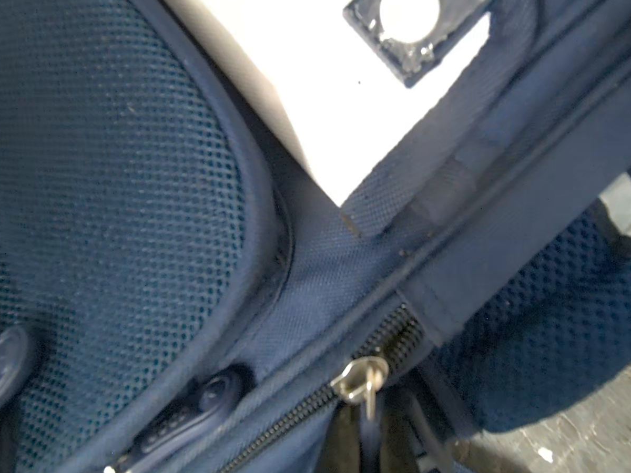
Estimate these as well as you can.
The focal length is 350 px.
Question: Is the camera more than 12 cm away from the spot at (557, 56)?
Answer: Nope.

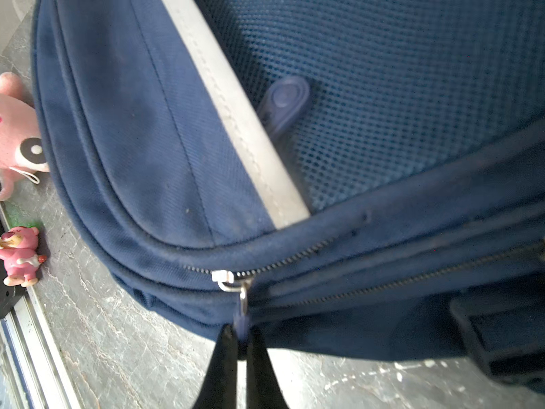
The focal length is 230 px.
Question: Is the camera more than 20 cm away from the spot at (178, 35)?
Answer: Nope.

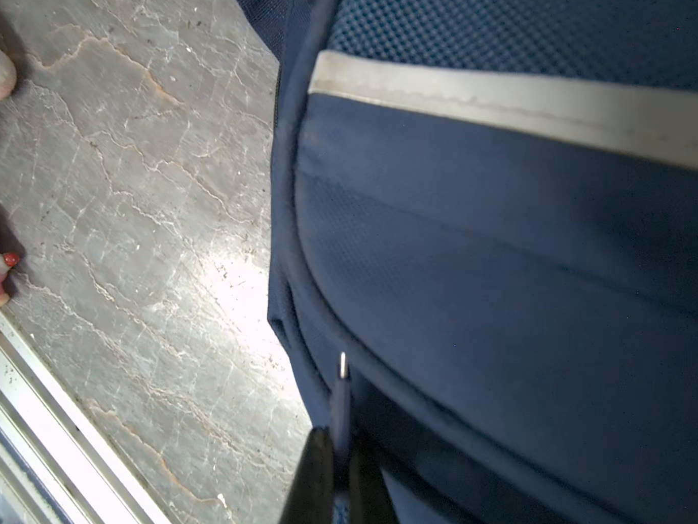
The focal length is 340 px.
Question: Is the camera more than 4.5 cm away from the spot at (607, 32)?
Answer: Yep.

